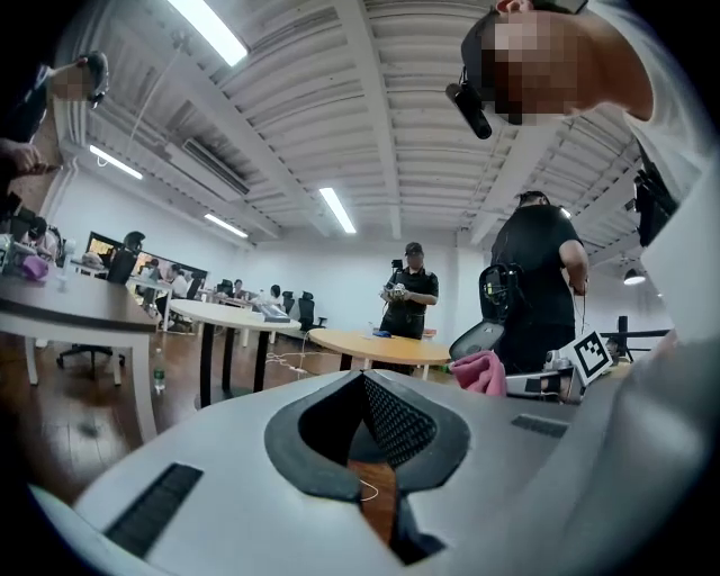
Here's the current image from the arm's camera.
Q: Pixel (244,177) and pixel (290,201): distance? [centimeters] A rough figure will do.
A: 108 cm
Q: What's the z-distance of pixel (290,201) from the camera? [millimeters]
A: 3344 mm
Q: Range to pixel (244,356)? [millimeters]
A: 2121 mm
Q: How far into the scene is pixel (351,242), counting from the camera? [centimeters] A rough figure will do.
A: 400 cm
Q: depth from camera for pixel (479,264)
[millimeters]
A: 3146 mm
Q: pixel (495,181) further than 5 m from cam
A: No
